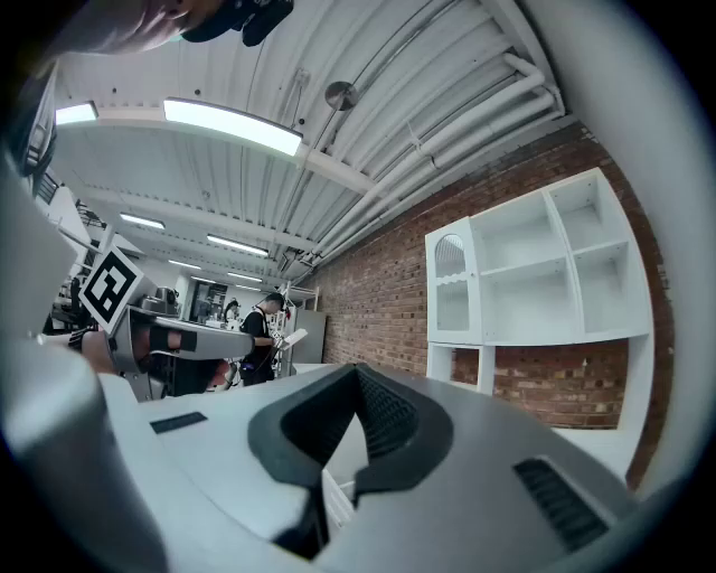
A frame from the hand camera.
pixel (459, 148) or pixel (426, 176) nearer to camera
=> pixel (459, 148)
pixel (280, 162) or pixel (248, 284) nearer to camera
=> pixel (280, 162)
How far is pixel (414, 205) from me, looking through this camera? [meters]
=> 1.58 m
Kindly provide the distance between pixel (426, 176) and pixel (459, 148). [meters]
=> 0.33 m
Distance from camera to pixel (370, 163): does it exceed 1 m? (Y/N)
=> Y
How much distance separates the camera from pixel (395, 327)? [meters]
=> 1.48 m
